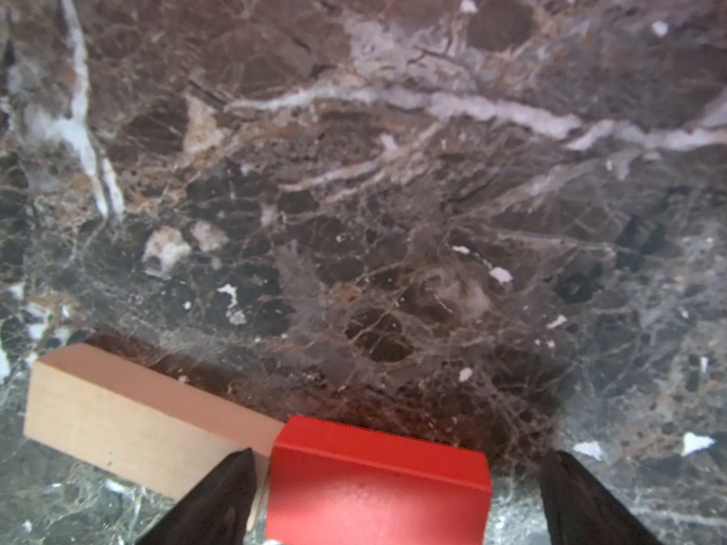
camera depth of the surface at (212, 301) (inches)	4
farther target (the surface at (21, 336), the surface at (327, 329))	surface at (21, 336)
the surface at (531, 500) distance from lens (inches)	4
the surface at (323, 429) depth estimate (inches)	4
the surface at (453, 60) → the surface at (323, 429) length (inches)	4
depth to the surface at (453, 60) (inches)	3
the surface at (393, 379) observed depth (inches)	4
